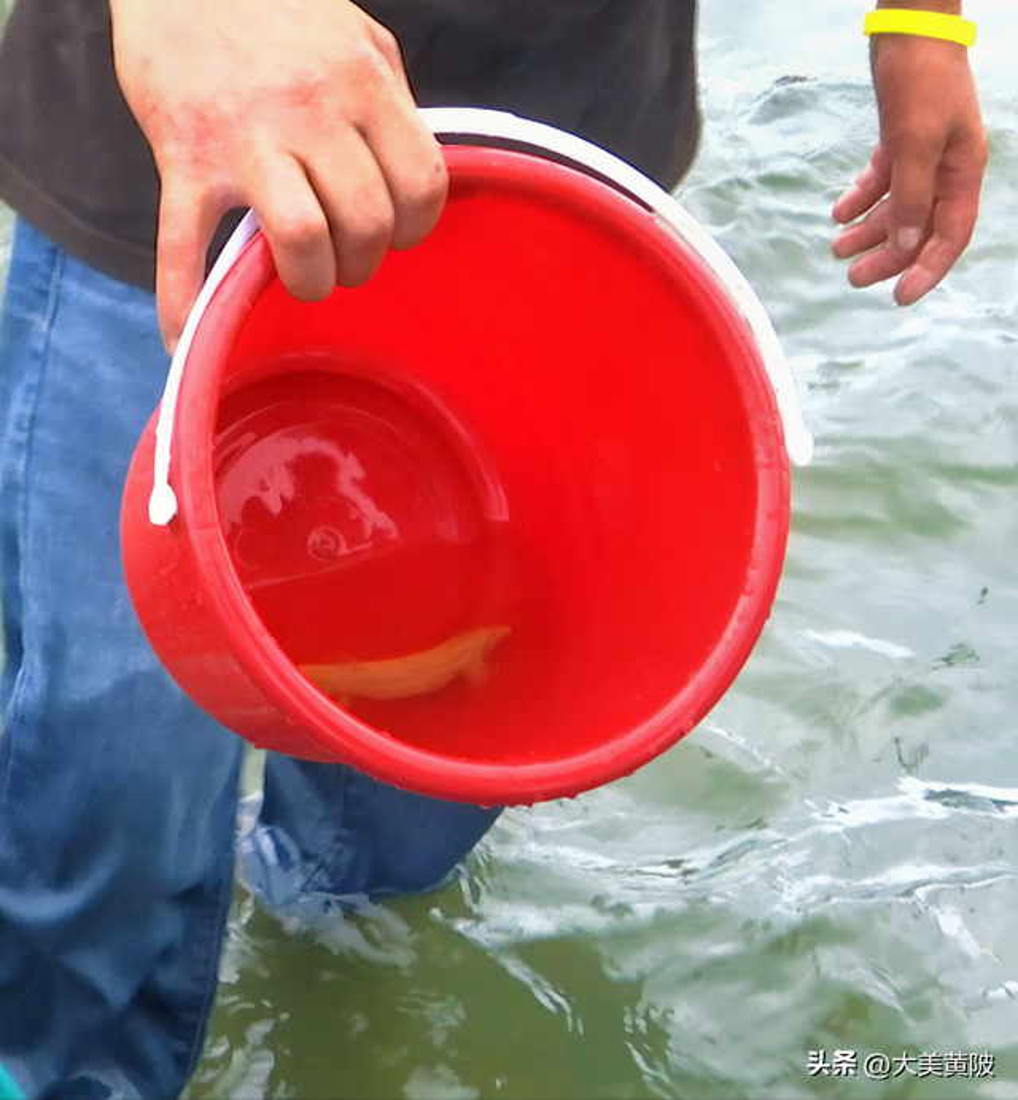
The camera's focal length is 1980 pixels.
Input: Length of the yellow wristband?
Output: 6.5 cm
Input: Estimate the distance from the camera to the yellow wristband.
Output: 116.6 cm
